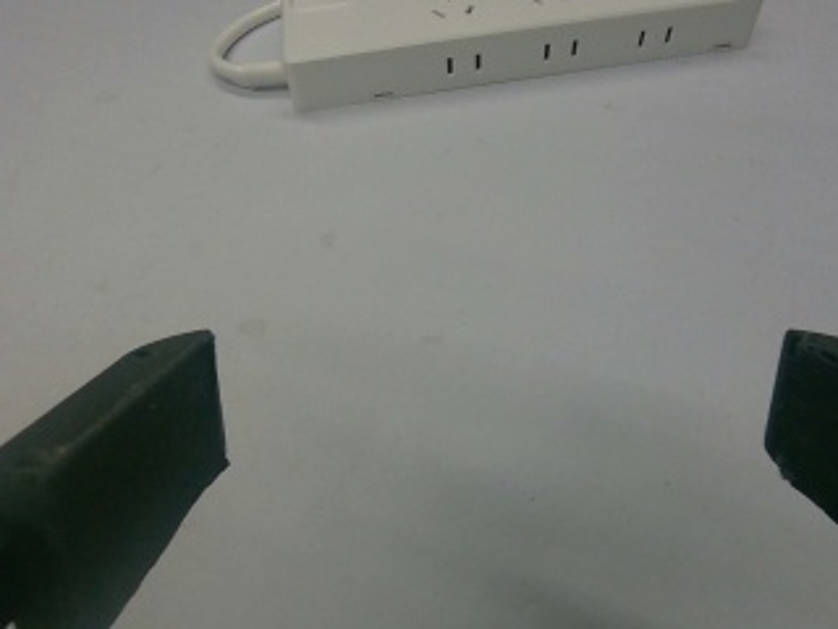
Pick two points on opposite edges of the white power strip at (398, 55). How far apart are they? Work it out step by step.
Physical span: about 23.3 cm
Edge pixels: (216, 55), (695, 55)
Span in the image = 695 - 216 = 479 px
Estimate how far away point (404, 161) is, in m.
0.23
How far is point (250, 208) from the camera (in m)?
0.22
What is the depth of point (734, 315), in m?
0.18
